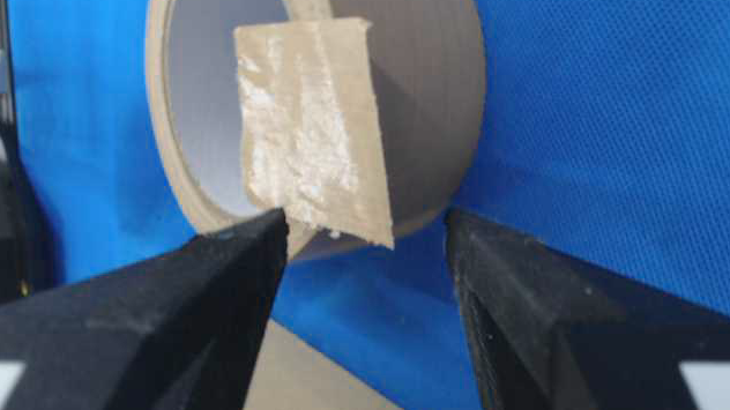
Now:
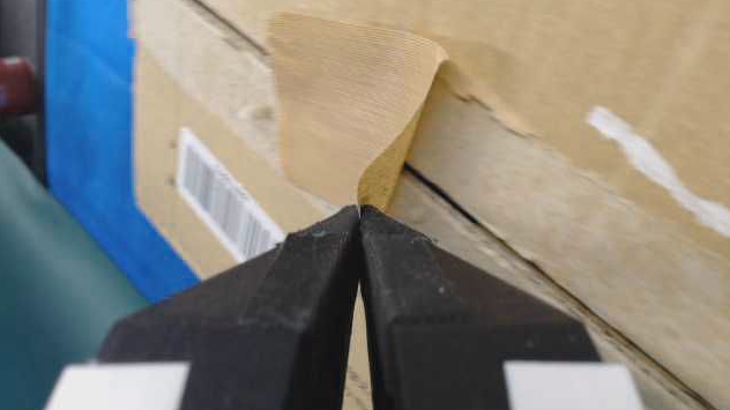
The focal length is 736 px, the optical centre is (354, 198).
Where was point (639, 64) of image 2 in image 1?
out of view
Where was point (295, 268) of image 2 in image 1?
on the gripper
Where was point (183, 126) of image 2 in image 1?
out of view
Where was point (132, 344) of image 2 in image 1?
on the gripper
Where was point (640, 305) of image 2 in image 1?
out of view
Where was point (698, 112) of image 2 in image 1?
out of view
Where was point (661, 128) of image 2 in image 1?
out of view
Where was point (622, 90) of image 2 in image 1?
out of view
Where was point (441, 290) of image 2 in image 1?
on the gripper
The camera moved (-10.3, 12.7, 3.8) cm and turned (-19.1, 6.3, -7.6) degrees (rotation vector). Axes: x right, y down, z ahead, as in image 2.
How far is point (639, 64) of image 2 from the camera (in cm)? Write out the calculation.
Same point in image 1: out of view, so can't triangulate
Depth ~ 11.5 cm
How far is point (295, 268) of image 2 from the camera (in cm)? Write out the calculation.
Same point in image 1: it moves with the camera, so can't triangulate
Depth ~ 9.9 cm
